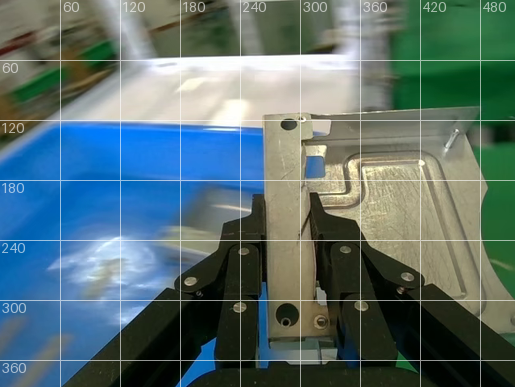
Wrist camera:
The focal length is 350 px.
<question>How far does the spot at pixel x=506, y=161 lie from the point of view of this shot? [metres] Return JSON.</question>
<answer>{"result_m": 0.72}</answer>
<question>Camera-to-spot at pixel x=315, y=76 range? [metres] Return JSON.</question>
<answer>{"result_m": 0.63}</answer>
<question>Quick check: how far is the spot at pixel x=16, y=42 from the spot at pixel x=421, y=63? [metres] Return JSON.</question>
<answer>{"result_m": 3.23}</answer>
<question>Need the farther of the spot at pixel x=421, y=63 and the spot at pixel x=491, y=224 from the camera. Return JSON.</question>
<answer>{"result": "spot at pixel x=421, y=63"}</answer>
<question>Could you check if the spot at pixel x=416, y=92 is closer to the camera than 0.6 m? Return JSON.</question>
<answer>{"result": false}</answer>
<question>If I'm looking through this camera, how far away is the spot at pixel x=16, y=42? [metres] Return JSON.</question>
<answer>{"result_m": 2.99}</answer>
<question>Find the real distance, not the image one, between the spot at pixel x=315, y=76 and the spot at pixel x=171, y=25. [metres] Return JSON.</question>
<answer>{"result_m": 3.17}</answer>
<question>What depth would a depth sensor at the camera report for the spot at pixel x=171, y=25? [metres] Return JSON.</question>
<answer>{"result_m": 3.34}</answer>
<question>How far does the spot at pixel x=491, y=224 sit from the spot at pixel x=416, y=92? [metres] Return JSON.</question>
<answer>{"result_m": 0.85}</answer>
